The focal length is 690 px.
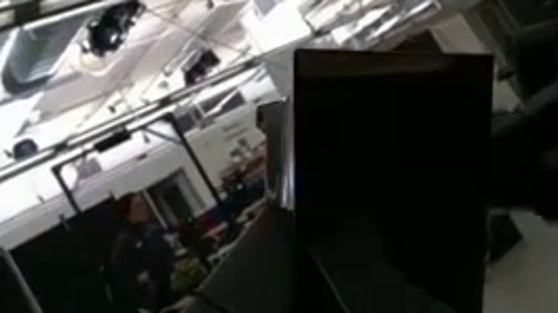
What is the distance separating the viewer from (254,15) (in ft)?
16.117

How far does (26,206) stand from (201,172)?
1202 mm

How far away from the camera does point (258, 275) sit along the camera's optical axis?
81 millimetres

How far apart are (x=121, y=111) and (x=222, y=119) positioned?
2.408 ft

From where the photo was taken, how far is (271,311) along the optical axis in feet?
0.237

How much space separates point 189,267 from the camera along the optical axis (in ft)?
11.833

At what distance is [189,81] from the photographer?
4838 millimetres

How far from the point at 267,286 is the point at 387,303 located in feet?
0.044

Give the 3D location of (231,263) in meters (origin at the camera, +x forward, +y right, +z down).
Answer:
(0.085, -0.006, 0.013)

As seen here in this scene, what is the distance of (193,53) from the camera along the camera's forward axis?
4.828 meters

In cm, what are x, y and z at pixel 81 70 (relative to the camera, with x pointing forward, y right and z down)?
(464.6, -137.4, -59.3)

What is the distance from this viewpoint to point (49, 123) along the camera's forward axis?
15.222 ft

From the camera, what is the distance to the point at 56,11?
10.337 ft

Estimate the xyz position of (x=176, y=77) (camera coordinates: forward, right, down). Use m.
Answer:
(4.837, -0.739, -0.567)

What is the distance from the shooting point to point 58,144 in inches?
180.44

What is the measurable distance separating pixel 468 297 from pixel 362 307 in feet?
0.213
